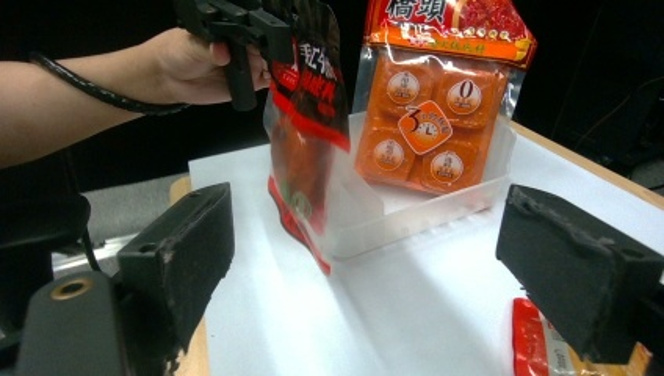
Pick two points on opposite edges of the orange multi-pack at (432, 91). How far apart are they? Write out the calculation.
Actual size: about 17.8 cm
Endpoints: (357, 80), (514, 103)
Apparent size = sqrt((514 - 357)^2 + (103 - 80)^2) = 159 px
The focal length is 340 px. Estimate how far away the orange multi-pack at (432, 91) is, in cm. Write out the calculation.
Depth = focal length * actual size / apparent size = 340 * 17.8 / 159 = 38.1 cm
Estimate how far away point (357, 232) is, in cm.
32.5
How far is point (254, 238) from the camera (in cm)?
38.8
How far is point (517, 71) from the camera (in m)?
0.367
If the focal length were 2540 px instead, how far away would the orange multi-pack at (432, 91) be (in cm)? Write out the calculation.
Depth = focal length * actual size / apparent size = 2540 * 17.8 / 159 = 284.4 cm
